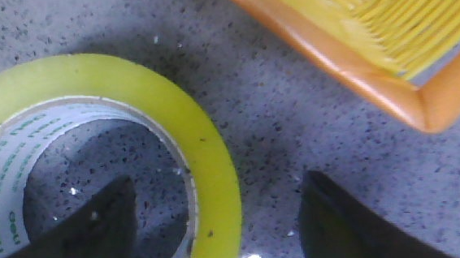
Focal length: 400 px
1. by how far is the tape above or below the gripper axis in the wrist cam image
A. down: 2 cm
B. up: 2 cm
B.
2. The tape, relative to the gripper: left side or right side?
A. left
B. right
A.
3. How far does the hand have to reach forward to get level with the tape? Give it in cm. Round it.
3 cm
